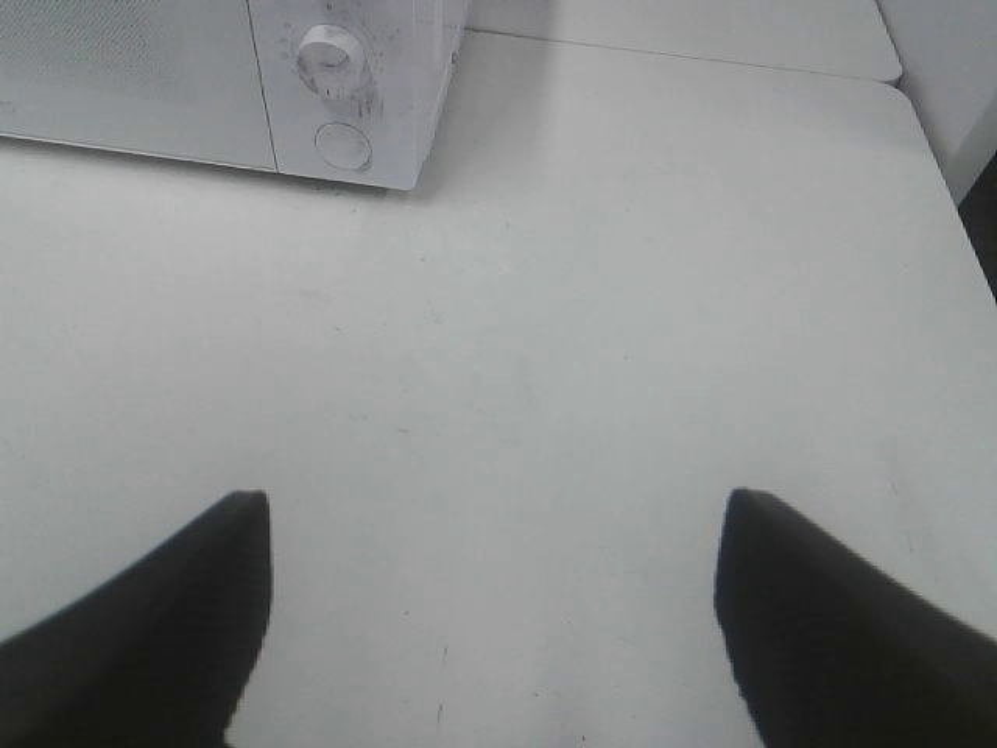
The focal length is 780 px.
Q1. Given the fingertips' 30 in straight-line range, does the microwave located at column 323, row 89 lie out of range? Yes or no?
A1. No.

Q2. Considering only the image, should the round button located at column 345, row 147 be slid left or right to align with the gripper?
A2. Right.

